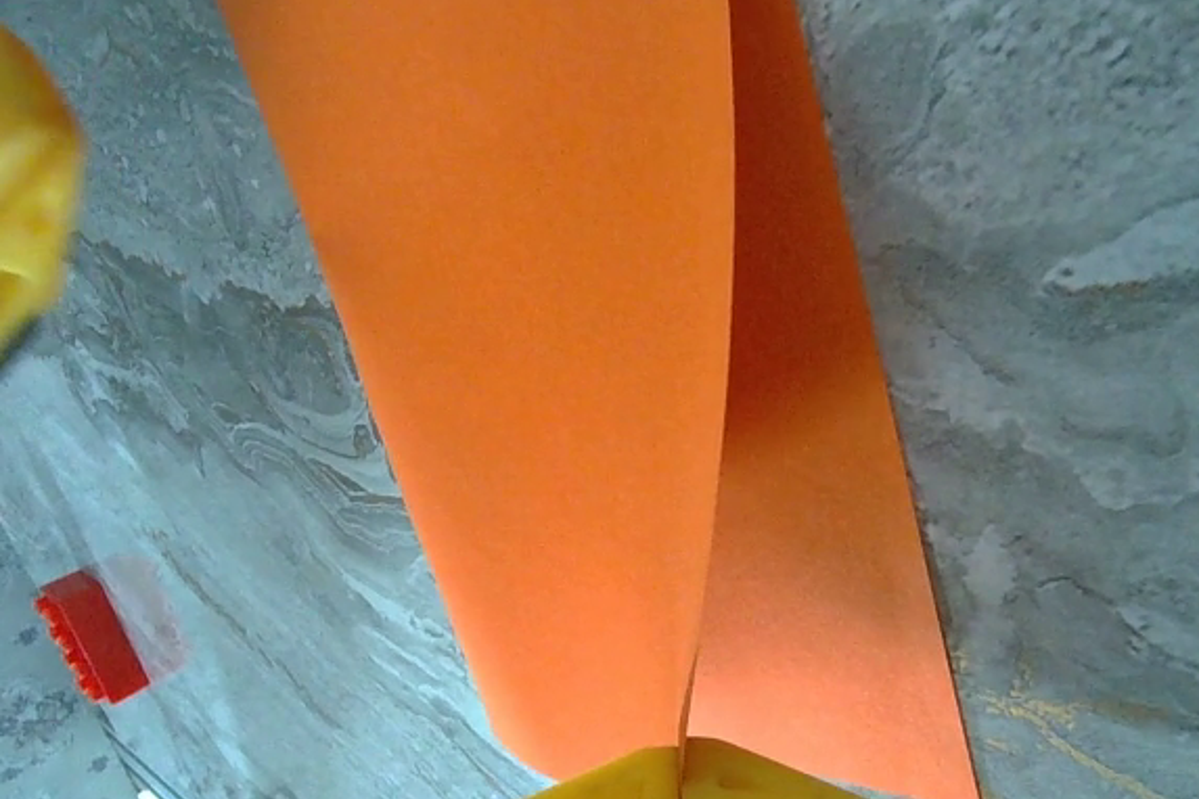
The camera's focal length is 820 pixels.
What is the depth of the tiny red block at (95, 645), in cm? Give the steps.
True span ≈ 6.9 cm
Edges: (60, 579), (125, 699)
Span in the image = sqrt((125 - 60)^2 + (699 - 579)^2) = 136 px
Distance = focal length * true span / span in the image = 820 * 6.9 / 136 = 41.6 cm
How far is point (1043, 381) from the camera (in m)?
0.079
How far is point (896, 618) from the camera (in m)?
0.102
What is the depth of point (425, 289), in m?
0.132
